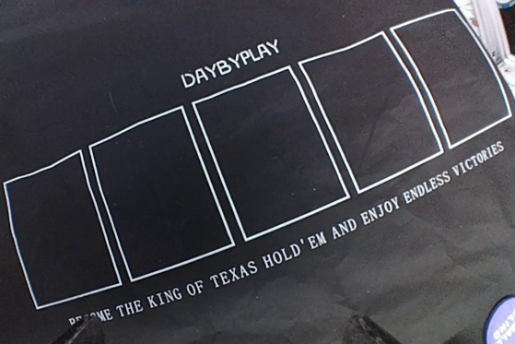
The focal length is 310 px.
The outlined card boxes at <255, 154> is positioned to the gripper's right.
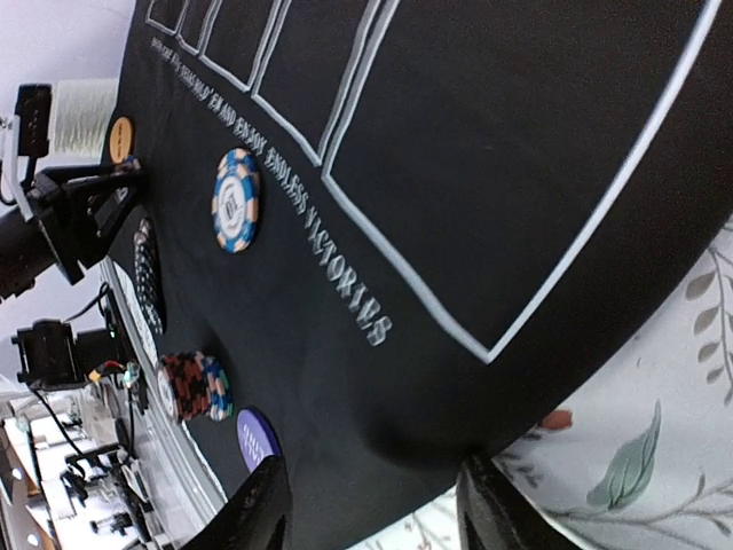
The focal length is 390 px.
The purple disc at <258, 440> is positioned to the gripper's left.
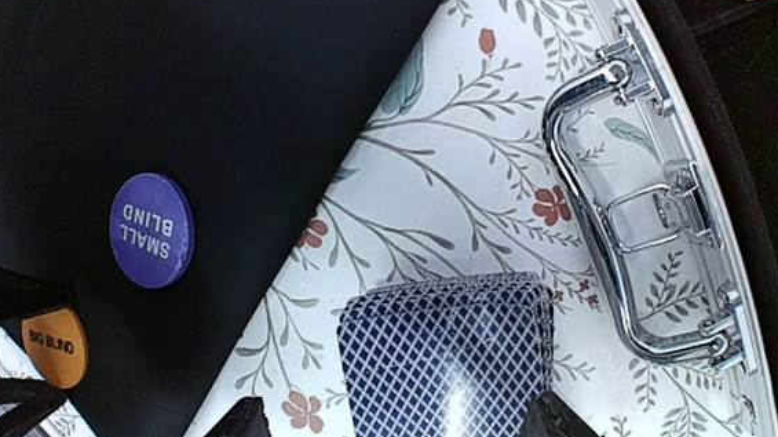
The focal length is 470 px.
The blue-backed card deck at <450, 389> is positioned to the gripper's right.
